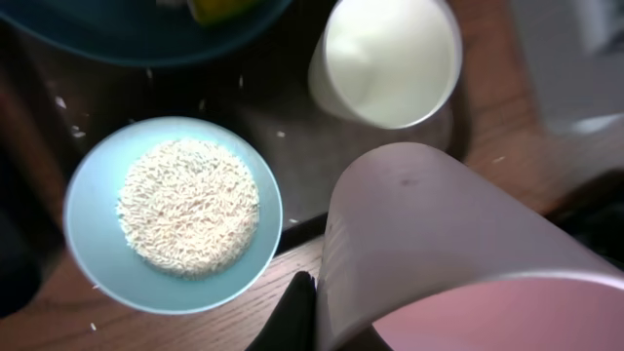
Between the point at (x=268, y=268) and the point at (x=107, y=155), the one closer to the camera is the point at (x=107, y=155).
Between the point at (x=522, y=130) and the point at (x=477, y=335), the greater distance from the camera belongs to the point at (x=522, y=130).
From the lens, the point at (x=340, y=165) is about 25.4 cm away.
